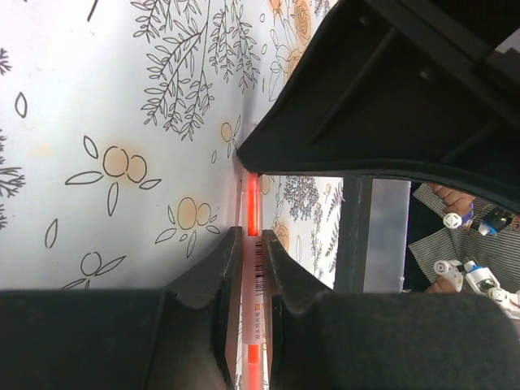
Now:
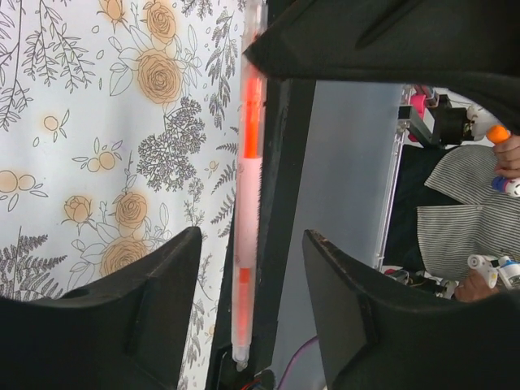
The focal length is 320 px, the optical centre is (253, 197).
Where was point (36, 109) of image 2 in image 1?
[216, 112]
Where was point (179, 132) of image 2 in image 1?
hidden
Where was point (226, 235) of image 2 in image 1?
[333, 269]
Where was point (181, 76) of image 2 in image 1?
hidden
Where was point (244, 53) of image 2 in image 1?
moved
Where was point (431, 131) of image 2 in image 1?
hidden
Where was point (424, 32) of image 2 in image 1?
moved
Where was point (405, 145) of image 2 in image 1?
hidden
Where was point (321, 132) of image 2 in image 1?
hidden
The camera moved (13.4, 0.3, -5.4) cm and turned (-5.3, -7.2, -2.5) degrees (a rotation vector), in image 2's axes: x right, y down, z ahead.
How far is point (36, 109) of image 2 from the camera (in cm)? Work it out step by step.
Match in image 1: (216, 112)
Lens distortion: small
Corrected for the turn = (216, 112) rotated by (5.3, 7.2, 2.5) degrees = (260, 79)
Shift in x = 260 − 36 = 224 px
Pixels from centre = 260 − 253 = 7 px
Depth = (focal length × move right − pixels from centre × move ahead) ÷ shift = (320 × 13.4 − 7 × (-5.4)) ÷ 224 = (4288 − (-37.8)) ÷ 224 = 4325.8 ÷ 224 = 19.3 cm
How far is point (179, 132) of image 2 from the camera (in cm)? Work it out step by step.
Match in image 1: hidden, so can't triangulate
Estimated depth ≈ 27.1 cm
